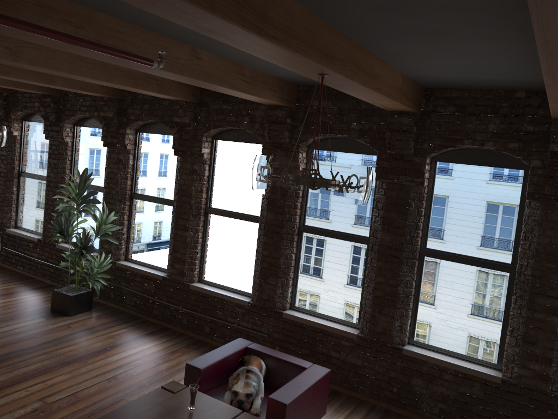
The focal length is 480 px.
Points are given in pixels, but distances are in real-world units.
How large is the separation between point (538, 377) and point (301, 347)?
2.46 meters

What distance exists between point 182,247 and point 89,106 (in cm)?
280

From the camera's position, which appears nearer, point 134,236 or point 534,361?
point 534,361

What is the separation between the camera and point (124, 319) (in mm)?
6869

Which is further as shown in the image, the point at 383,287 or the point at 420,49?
the point at 383,287

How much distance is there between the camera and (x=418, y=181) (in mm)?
4983

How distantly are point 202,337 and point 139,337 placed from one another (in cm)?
82

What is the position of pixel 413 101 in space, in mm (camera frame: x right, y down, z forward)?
(1301, -823, 4658)

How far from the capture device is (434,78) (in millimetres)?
4353

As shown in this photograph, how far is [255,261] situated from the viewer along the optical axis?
611 centimetres

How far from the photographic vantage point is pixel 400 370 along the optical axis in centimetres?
509

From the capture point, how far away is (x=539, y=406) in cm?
443

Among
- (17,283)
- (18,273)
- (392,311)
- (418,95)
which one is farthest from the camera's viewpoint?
(18,273)

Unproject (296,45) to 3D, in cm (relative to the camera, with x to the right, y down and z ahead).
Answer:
(9, -77, 263)

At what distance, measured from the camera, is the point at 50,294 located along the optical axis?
7.58m

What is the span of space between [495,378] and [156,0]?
452 centimetres

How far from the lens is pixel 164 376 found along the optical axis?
5.33 meters

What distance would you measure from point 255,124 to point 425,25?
338 cm

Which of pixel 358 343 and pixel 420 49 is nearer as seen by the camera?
pixel 420 49

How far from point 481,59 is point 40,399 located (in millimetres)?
4890

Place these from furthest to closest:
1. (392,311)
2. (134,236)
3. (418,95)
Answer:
(134,236) → (392,311) → (418,95)

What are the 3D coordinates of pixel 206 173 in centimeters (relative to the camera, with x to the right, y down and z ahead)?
(-98, -19, 653)

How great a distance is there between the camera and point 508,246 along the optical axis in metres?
4.73
